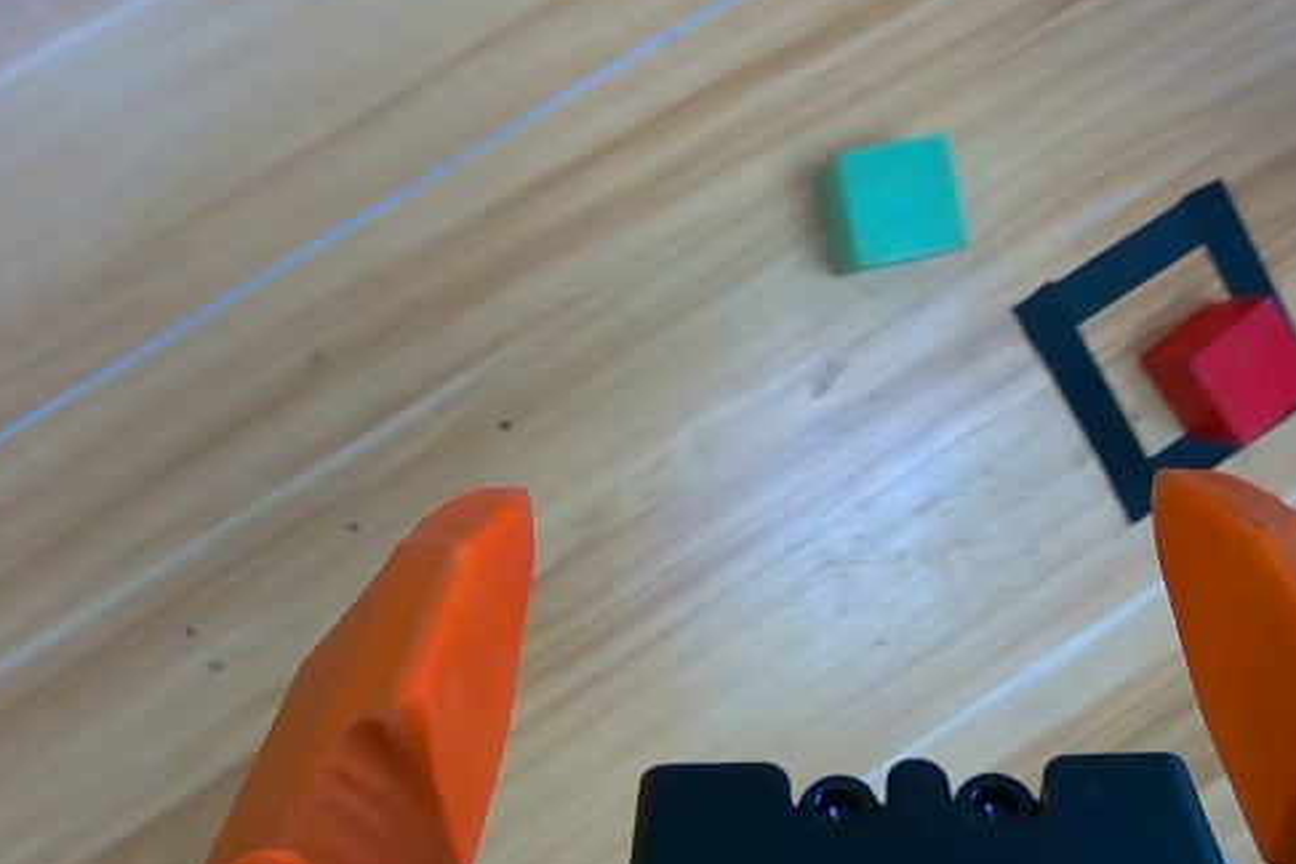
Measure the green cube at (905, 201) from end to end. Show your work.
Actual size ~ 4.7 cm
Edge pixels: (824, 216), (955, 192)
Size in the image = sqrt((955 - 824)**2 + (216 - 192)**2) = 133 px
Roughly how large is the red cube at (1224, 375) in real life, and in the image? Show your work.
Actual size ~ 5.1 cm
Edge pixels: (1175, 409), (1292, 330)
Size in the image = sqrt((1292 - 1175)**2 + (409 - 330)**2) = 141 px
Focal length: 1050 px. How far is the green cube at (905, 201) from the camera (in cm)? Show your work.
Distance from the camera = focal length * actual size / size in the image = 1050 * 4.7 / 133 = 37.1 cm
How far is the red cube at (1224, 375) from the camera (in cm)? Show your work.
Distance from the camera = focal length * actual size / size in the image = 1050 * 5.1 / 141 = 38.0 cm
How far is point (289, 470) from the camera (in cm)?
37.9
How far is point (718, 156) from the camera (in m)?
0.390
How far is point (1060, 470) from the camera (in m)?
0.423
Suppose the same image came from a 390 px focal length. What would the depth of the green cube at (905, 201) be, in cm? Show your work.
Distance from the camera = focal length * actual size / size in the image = 390 * 4.7 / 133 = 13.8 cm
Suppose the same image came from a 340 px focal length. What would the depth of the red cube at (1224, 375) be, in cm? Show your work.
Distance from the camera = focal length * actual size / size in the image = 340 * 5.1 / 141 = 12.3 cm
